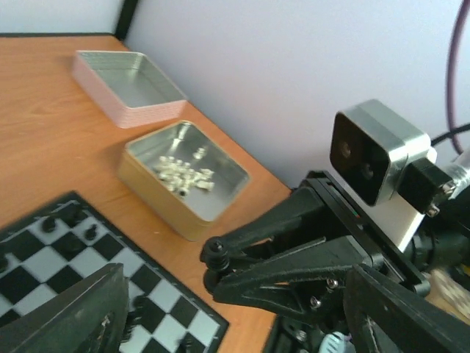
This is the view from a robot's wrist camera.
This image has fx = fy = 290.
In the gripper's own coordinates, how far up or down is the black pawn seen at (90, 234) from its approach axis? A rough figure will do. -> Down 15 centimetres.
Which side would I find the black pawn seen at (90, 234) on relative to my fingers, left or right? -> Left.
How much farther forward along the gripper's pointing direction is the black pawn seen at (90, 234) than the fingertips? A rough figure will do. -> Roughly 22 centimetres.
